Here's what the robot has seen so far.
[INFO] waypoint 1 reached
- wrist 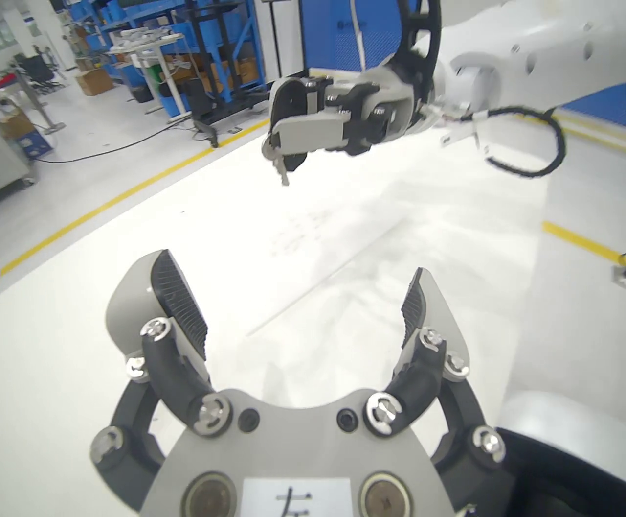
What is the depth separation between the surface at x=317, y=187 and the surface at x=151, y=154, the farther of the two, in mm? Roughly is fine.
~1837 mm
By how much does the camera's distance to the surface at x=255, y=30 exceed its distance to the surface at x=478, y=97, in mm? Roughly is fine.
~2297 mm
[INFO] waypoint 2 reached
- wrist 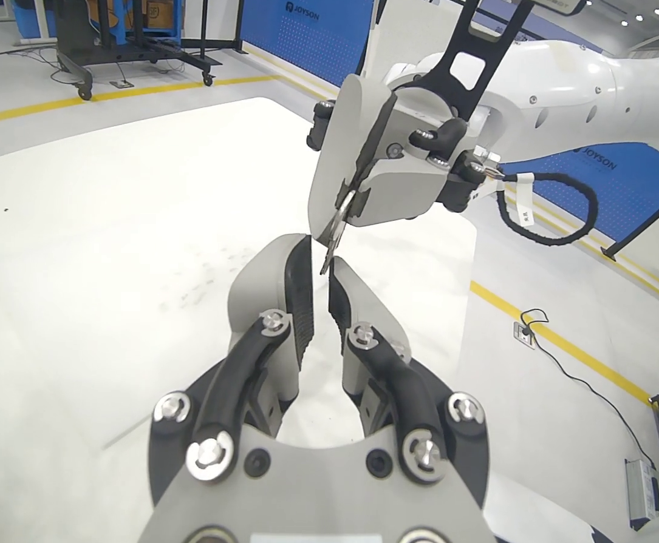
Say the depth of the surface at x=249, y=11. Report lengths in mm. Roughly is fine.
~2975 mm
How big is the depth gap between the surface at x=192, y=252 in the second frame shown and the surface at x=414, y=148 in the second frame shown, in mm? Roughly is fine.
~201 mm
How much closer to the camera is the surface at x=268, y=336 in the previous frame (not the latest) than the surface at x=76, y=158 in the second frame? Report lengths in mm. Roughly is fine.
84 mm
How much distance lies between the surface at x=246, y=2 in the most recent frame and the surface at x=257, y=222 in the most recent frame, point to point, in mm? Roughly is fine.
~3920 mm
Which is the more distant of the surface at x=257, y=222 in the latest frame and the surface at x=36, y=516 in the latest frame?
the surface at x=257, y=222 in the latest frame
